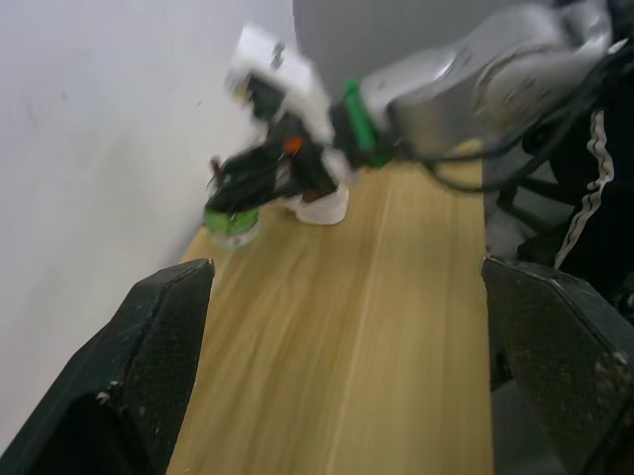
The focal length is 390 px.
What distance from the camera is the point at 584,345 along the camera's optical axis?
0.066 m

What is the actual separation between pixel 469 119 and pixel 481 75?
3.0 centimetres

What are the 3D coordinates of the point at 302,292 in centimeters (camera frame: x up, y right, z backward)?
(-4.9, -1.2, -34.5)

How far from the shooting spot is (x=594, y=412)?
0.063 metres

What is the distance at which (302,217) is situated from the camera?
0.413 metres

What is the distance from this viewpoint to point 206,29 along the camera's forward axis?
0.396 meters

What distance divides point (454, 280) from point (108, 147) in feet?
0.983

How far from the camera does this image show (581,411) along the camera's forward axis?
0.066 metres

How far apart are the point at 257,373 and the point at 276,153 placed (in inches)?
6.48

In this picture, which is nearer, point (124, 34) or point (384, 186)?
point (124, 34)

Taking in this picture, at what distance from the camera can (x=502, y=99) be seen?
240 mm

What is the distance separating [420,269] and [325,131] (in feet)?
0.510

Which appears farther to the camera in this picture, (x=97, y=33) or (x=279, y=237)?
(x=279, y=237)

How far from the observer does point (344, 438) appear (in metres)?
0.257

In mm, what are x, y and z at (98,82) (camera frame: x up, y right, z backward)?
(111, -157, -277)

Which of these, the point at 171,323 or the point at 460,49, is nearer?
the point at 171,323

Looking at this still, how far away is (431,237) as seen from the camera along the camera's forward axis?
0.376 meters
